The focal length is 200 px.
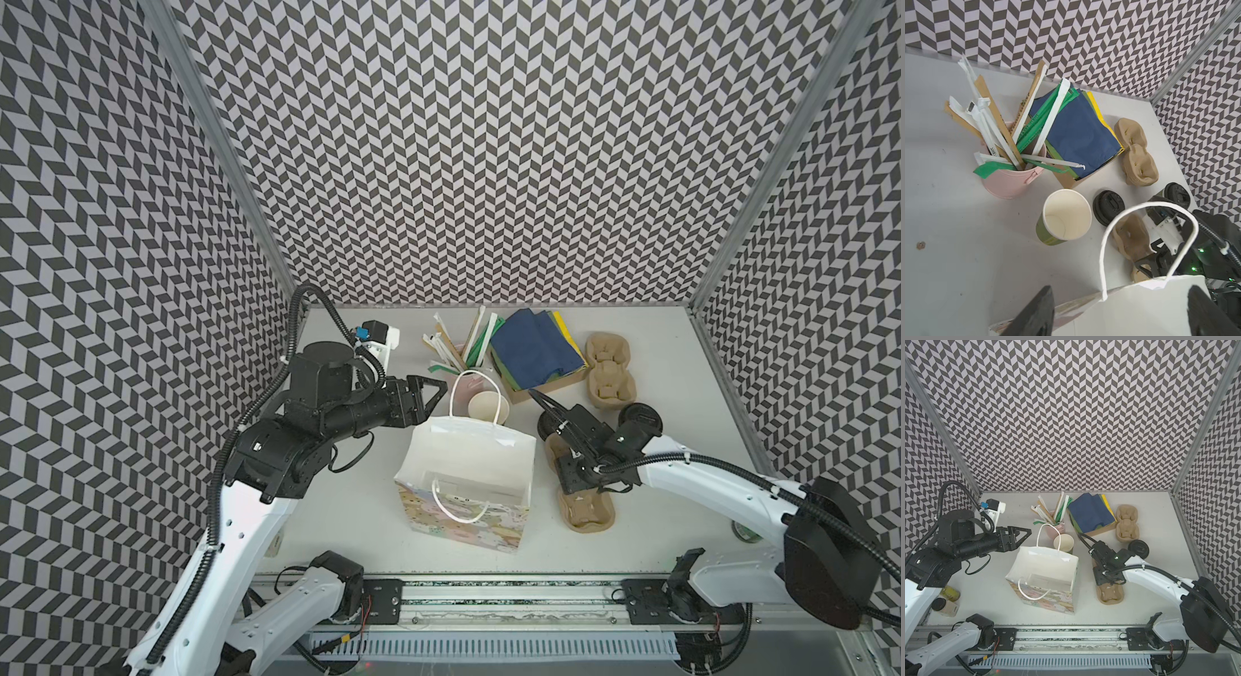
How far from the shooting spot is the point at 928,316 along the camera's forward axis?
324 millimetres

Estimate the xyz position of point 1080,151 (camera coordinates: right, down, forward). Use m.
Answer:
(0.026, -0.036, 0.491)

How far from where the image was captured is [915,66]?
0.501 m

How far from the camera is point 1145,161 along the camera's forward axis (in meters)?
0.601

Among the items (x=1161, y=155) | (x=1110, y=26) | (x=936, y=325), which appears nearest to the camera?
(x=936, y=325)

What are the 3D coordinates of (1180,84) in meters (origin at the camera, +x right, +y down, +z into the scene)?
(0.457, -0.329, 0.767)

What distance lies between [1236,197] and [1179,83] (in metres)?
0.484

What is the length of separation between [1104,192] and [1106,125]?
0.623 feet

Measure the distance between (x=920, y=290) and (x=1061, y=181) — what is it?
295 mm

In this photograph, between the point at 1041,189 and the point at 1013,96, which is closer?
the point at 1041,189

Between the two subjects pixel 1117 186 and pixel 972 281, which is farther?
pixel 1117 186

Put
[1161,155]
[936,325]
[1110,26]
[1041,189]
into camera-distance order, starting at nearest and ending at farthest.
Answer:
[936,325] → [1041,189] → [1110,26] → [1161,155]

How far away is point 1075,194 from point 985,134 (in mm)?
175

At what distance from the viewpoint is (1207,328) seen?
0.059 metres

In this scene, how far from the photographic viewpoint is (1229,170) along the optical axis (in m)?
0.623

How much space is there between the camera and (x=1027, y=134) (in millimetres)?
388

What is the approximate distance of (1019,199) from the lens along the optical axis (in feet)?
1.476

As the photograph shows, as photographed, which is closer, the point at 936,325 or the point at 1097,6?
the point at 936,325

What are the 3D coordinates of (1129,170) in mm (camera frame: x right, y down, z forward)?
(172, 10, 557)

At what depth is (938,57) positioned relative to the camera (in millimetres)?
533

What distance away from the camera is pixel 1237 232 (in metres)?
0.244

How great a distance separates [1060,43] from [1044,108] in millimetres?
299

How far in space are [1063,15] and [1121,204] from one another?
1.534ft
